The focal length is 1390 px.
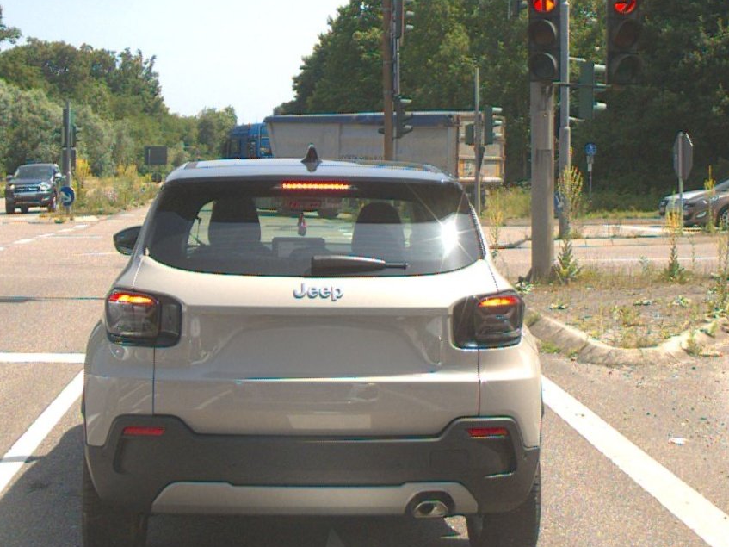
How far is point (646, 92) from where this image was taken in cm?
5606

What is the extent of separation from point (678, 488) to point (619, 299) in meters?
8.17

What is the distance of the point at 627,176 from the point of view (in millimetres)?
58214

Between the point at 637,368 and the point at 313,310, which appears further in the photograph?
the point at 637,368

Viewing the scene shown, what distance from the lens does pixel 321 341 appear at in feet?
16.3

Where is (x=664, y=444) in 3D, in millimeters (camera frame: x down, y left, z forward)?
(925, -1702, 8057)

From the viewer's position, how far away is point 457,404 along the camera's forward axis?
4967mm

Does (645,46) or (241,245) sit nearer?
(241,245)

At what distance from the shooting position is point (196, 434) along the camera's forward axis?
16.0 feet

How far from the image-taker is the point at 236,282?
4.94 meters

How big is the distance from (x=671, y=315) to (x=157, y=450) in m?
9.34

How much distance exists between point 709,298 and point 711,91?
4164cm

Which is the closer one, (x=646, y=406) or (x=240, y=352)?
(x=240, y=352)

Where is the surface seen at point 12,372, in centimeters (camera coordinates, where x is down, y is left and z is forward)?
(71, 266, 1047)

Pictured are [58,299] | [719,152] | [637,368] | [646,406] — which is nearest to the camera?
[646,406]

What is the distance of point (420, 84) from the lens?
229 feet

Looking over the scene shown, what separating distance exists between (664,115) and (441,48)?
16041 millimetres

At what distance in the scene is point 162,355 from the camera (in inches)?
196

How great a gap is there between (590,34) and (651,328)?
2267 inches

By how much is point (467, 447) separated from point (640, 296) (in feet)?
35.0

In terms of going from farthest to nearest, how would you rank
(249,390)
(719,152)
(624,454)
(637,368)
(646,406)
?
(719,152)
(637,368)
(646,406)
(624,454)
(249,390)

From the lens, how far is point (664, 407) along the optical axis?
9.30 meters

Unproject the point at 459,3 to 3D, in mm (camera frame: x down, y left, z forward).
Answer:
(-12942, -4762, 69565)
